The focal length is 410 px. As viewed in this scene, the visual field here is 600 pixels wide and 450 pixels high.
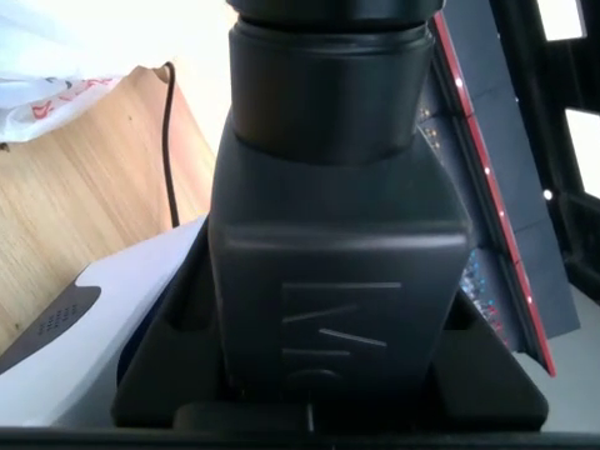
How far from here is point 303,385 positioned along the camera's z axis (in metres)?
0.073

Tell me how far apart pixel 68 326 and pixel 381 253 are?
0.104 m

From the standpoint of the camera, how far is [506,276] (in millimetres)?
2456

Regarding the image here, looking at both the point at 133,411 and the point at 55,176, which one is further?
the point at 55,176

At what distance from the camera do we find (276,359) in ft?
0.227

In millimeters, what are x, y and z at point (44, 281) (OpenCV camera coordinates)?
(-104, 23, 159)

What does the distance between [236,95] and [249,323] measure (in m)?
0.038

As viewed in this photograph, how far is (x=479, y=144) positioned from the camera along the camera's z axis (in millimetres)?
2135

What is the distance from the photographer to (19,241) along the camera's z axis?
0.156m

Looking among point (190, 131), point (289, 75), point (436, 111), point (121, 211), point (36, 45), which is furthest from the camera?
point (436, 111)

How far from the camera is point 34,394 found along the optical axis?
0.090 meters

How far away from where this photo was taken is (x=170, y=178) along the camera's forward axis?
0.301 metres

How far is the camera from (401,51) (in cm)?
6.1

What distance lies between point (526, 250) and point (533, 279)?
0.651 ft

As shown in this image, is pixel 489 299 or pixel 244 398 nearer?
pixel 244 398

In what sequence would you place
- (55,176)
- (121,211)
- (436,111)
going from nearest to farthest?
1. (55,176)
2. (121,211)
3. (436,111)

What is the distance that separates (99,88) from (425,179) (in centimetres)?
19.8

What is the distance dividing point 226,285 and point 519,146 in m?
2.540

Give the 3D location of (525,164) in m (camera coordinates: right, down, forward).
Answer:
(1.222, -0.330, 2.300)

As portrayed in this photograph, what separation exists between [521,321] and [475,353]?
2.839m

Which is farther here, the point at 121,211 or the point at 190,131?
the point at 190,131

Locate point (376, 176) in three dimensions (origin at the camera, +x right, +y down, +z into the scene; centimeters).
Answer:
(1.2, -0.8, 6.5)

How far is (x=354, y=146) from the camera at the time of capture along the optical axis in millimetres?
65
